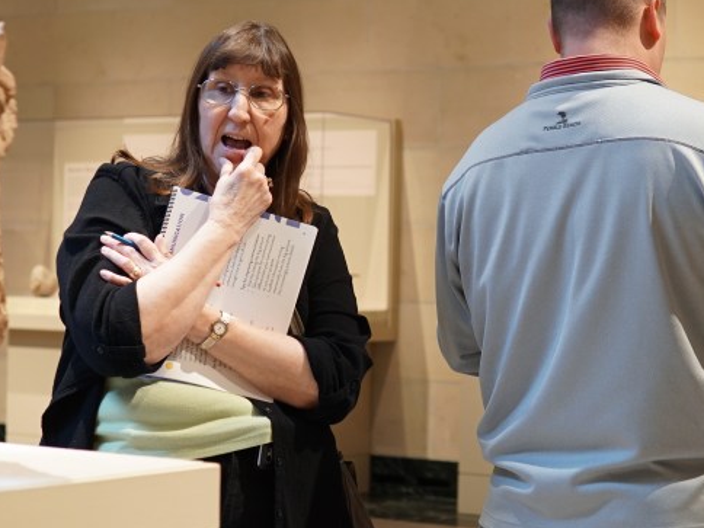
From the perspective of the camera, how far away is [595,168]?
266 centimetres

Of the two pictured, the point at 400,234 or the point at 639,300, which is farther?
the point at 400,234

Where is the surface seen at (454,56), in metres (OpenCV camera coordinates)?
(0.56, -1.13, 8.97)

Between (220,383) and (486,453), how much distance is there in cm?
49

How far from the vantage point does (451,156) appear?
29.4ft

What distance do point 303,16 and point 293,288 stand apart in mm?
6981

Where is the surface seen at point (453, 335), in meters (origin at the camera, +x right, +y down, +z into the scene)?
(0.19, 0.13, 3.06)

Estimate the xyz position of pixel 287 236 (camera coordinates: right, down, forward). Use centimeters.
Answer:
(-11, -5, 271)

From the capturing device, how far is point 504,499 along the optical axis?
2734 millimetres

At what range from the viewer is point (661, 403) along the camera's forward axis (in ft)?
8.50

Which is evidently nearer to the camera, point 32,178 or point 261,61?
point 261,61

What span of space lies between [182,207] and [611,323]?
27.8 inches

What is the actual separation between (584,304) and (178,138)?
743 millimetres

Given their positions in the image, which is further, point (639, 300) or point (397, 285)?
point (397, 285)

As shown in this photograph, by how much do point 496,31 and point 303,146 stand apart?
611cm

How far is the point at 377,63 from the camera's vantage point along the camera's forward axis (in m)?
9.25

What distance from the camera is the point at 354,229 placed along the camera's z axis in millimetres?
9010

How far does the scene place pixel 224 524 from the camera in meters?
2.63

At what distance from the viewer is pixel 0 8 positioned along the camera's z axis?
1083 cm

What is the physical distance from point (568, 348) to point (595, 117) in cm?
38

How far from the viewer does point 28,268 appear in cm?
1035
